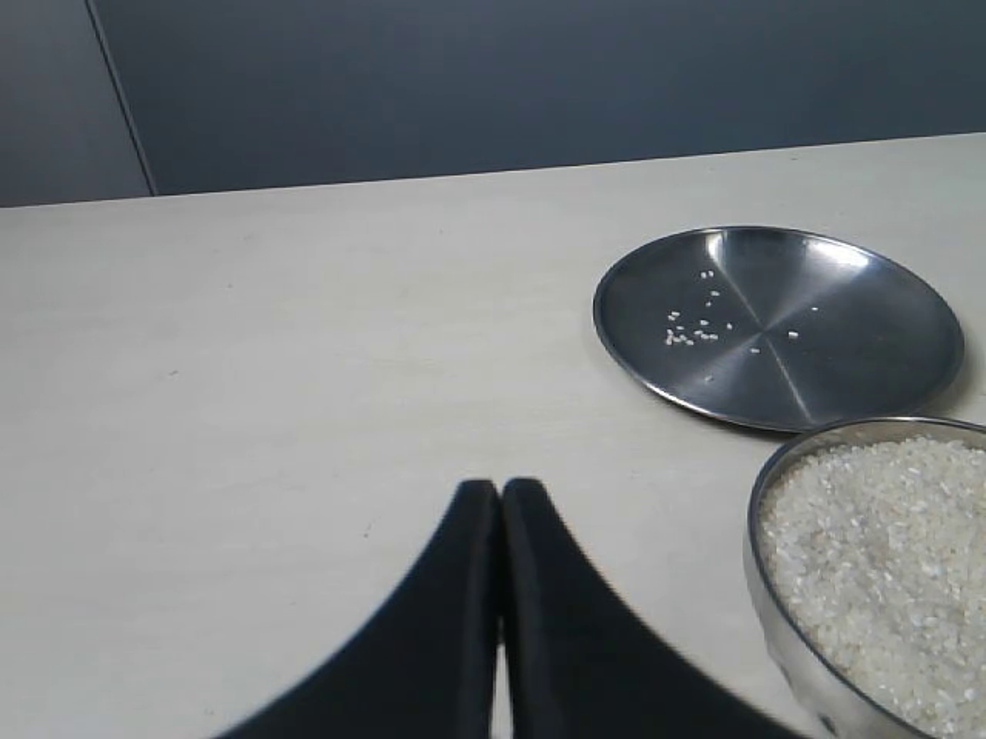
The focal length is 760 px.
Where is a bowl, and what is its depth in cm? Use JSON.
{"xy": [766, 591], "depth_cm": 23.7}
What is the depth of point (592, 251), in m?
0.546
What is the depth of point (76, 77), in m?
0.774
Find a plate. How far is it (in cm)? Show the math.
Location: (778, 324)
Edge pixels: (596, 330), (962, 330)
Size in pixels = 962 − 596 = 366 px
Real size ≈ 20.1 cm
Distance = focal length × real size / size in pixels = 760 × 20.1 / 366 = 41.7 cm
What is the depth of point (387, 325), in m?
0.478
